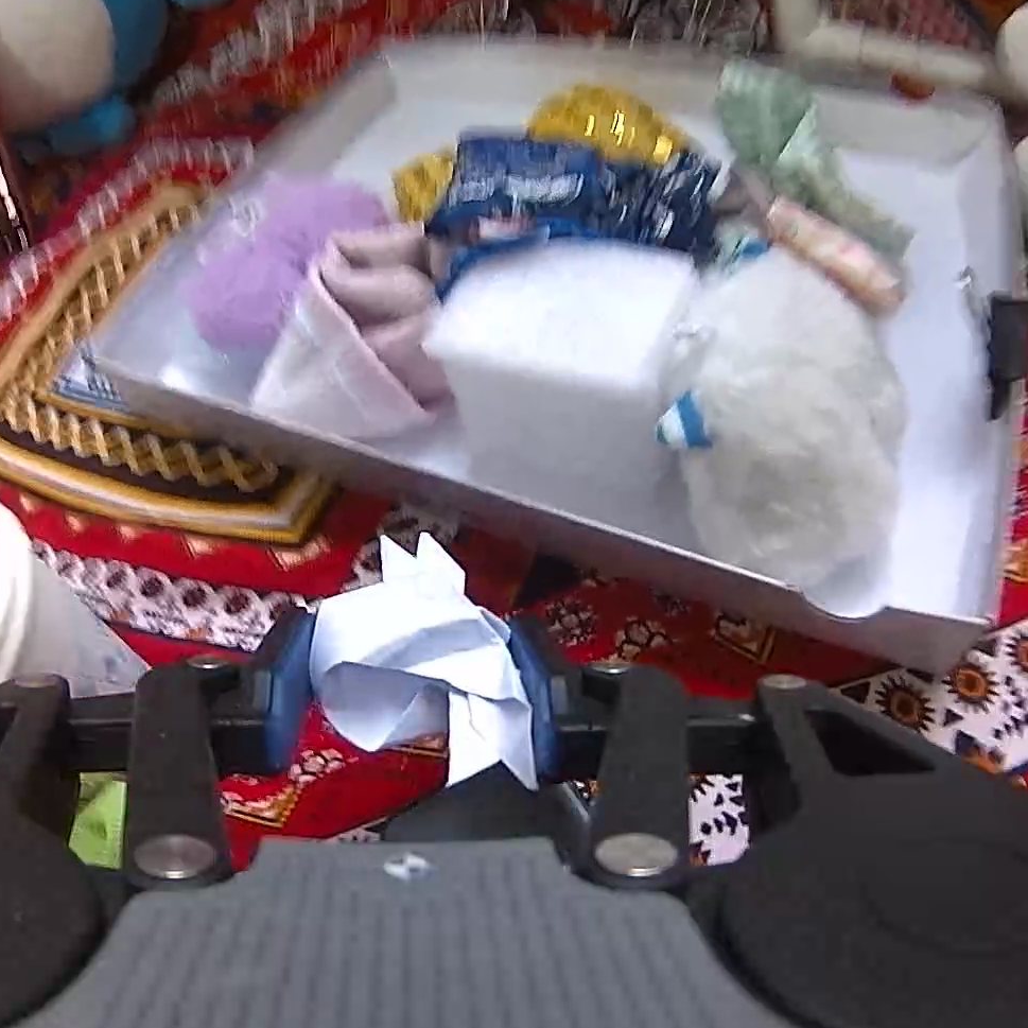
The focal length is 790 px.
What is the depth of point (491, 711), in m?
0.119
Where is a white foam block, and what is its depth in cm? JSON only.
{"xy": [557, 367], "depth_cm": 19.3}
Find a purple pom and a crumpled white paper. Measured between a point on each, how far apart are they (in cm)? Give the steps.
Purple pom: pixel (260, 260), depth ≈ 27.2 cm
Crumpled white paper: pixel (412, 665), depth ≈ 12.4 cm
Gap across the image ≈ 11.3 cm
Depth gap = 27.2 - 12.4 = 14.8 cm
Distance = √(gap across the image² + depth gap²) = √(11.3² + 14.8²) = 18.6 cm
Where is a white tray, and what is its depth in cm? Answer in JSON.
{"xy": [971, 525], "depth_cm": 17.6}
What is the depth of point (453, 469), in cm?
24.4
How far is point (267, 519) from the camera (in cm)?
25.8
